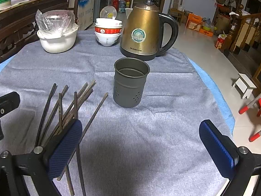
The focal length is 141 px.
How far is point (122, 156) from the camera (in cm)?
24.6
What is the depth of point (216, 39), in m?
3.725
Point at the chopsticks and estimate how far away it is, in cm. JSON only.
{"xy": [68, 112], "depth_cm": 29.8}
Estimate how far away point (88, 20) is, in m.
2.303
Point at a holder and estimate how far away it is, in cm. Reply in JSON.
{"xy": [131, 85], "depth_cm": 30.4}
